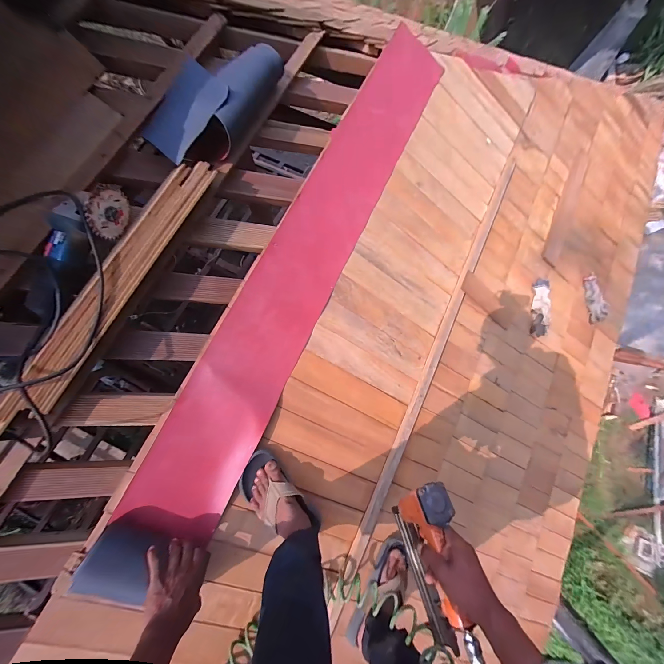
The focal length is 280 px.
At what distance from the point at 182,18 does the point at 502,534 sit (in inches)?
69.62

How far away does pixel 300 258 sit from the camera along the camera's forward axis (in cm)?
78.1

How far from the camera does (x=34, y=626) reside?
511 millimetres

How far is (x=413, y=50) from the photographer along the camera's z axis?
35.57 inches

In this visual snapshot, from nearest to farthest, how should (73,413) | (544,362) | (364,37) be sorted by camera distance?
(73,413) < (364,37) < (544,362)

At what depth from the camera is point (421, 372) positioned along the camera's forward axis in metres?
0.887

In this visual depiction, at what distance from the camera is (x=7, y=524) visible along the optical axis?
53.5 cm

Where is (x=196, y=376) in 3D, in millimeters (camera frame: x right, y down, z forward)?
(-298, 98, 626)

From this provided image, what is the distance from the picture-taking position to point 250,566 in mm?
671

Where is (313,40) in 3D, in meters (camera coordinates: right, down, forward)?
(-0.053, -0.817, 0.799)

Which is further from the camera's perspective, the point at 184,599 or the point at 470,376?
the point at 470,376

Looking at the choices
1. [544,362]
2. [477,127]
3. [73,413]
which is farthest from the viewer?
[544,362]

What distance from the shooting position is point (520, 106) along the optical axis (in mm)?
1095

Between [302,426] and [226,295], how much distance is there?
43.6cm

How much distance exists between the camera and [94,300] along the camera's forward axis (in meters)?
0.548

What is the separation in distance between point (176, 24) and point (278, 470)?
3.538 feet

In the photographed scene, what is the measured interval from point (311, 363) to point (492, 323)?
0.708 m

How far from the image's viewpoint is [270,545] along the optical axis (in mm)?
693

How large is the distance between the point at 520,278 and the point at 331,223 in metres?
0.784

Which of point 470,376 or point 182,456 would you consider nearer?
point 182,456

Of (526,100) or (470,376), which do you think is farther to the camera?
(526,100)

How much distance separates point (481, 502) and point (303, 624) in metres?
0.771

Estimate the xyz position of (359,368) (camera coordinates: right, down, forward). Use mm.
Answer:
(79, 105, 814)
